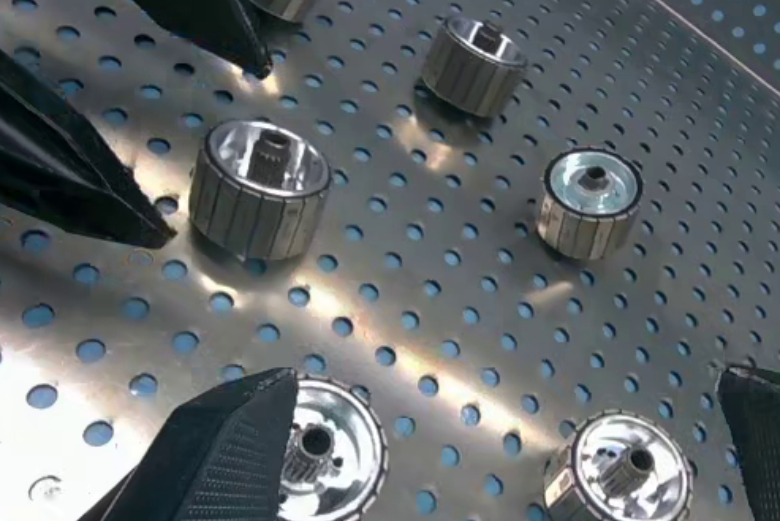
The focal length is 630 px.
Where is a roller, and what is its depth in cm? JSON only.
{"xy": [260, 187], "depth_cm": 17.3}
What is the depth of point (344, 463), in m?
0.154
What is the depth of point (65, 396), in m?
0.157
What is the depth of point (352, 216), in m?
0.224
